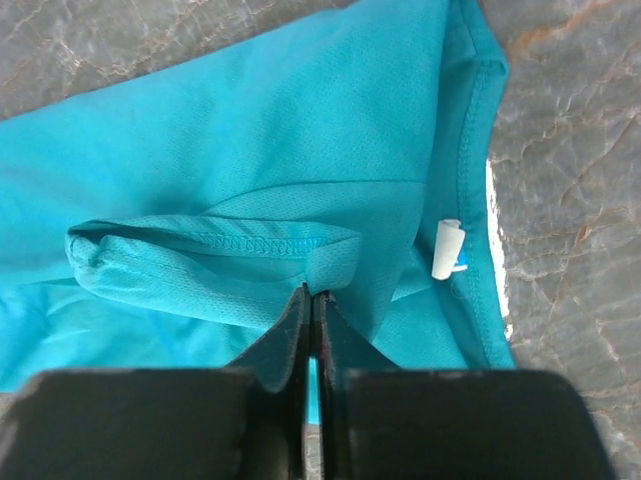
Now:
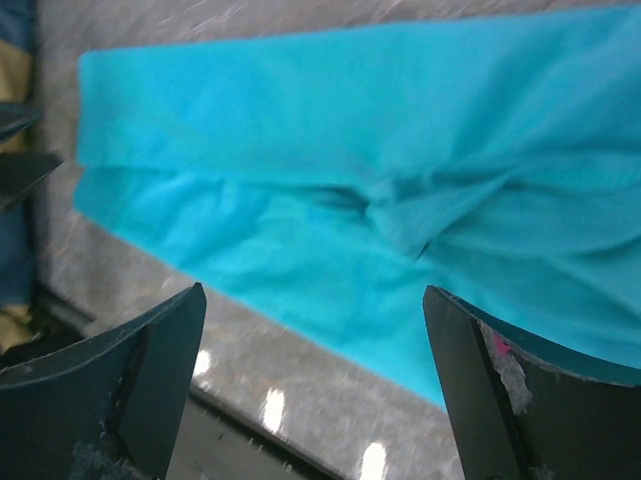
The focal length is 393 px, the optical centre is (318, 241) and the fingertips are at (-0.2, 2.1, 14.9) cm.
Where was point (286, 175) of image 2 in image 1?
[44, 270]
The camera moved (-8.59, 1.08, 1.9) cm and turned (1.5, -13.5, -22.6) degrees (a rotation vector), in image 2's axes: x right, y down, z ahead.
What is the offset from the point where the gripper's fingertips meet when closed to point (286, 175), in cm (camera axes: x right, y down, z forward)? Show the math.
In image 1: (44, 270)
Lens distortion: small
Without the rotation = (44, 270) rotated by (-1.5, 13.5, 22.6) degrees = (169, 198)
Disparity in x = 169 − 286 = -117 px
Pixels from centre = 169 − 318 = -149 px
Depth = (focal length × move right − pixels from centre × move ahead) / disparity = (393 × (-8.59) − (-149) × 1.9) / (-117) = (-3375.87 − (-283.1)) / (-117) = -3092.77 / (-117) = 26.4 cm
Right of the camera = (x − centre x) × depth / focal length = (286 − 318) × 26.4 / 393 = -2.1 cm
Down from the camera = (y − centre y) × depth / focal length = (175 − 241) × 26.4 / 393 = -4.4 cm
Offset = (right, down, depth) − fingertips = (-2.1, -4.4, 26.4) − (-0.2, 2.1, 14.9) = (-1.9, -6.5, 11.5) cm
Would closing now pinch that exact spot? no
